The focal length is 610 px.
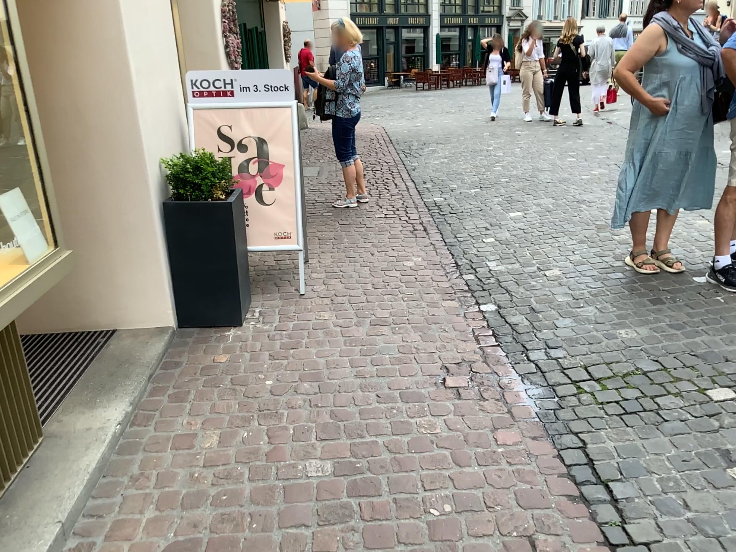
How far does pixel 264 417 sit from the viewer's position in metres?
2.54

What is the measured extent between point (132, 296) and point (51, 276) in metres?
1.35

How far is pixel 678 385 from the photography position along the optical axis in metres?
2.62

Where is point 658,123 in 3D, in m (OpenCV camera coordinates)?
(1.67, -0.86, 3.45)

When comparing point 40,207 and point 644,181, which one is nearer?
point 40,207

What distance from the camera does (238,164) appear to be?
12.3 feet

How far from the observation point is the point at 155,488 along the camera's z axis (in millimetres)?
2127

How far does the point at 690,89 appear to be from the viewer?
10.9 ft

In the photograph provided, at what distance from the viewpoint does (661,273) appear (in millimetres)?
3730

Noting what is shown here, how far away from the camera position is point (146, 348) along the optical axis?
3092 mm

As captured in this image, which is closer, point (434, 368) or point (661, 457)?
point (661, 457)

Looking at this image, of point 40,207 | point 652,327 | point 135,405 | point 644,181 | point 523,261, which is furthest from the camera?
point 523,261

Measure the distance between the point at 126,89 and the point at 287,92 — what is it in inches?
43.8

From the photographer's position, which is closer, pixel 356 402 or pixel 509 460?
pixel 509 460

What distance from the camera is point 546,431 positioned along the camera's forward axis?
2.40 m

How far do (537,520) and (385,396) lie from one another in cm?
89

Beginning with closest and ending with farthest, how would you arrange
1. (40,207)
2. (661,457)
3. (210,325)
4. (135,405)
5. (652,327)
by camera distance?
(40,207)
(661,457)
(135,405)
(652,327)
(210,325)

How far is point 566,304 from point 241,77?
7.76 feet

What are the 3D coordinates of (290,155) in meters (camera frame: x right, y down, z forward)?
(-0.43, -0.74, 3.72)

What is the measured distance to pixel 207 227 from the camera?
3.19 metres

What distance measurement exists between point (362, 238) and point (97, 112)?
241 cm

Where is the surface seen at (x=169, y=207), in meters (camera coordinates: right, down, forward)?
(-1.00, -0.36, 3.20)

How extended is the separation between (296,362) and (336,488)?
3.14 ft
